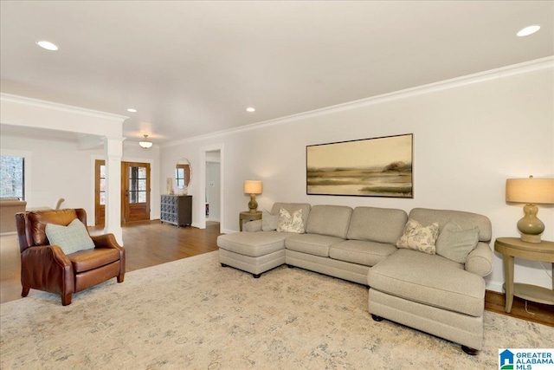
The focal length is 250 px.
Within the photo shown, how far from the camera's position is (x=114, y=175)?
4871mm

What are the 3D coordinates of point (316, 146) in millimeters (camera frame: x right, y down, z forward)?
(699, -676, 4516)

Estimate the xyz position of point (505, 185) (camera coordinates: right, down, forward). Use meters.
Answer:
(2.59, 0.00, 2.89)

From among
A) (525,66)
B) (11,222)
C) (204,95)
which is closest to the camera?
(525,66)

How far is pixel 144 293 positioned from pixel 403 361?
8.88ft

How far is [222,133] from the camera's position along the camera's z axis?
6242 mm

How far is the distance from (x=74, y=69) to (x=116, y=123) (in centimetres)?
222

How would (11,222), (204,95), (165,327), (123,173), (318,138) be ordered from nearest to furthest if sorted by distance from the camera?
1. (165,327)
2. (204,95)
3. (318,138)
4. (11,222)
5. (123,173)

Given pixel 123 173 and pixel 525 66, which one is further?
pixel 123 173

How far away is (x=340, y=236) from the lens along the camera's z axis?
3.74 metres

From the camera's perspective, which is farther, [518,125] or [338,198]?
[338,198]

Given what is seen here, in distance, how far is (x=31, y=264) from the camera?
2.84m

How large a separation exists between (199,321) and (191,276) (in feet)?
3.88

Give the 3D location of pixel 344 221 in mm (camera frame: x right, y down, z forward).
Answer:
(1020, 546, 3816)

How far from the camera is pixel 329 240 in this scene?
3.56m

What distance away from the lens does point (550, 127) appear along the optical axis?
8.75ft

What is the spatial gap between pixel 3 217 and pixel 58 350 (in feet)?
20.7

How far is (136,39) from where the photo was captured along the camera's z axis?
2.25m

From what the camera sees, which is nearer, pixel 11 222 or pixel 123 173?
pixel 11 222

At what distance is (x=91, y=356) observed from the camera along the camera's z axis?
1.90 meters

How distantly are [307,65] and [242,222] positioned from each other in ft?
11.4

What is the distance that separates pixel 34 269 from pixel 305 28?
3780mm

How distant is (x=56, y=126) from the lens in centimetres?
414
